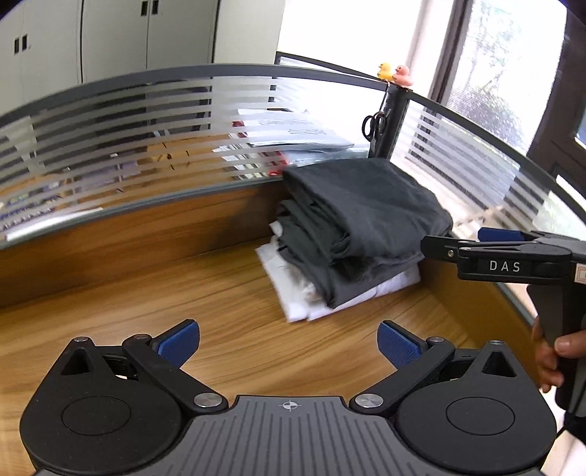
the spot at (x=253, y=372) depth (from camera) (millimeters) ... 380
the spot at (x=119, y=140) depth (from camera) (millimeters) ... 307
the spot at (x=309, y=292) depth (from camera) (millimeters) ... 425
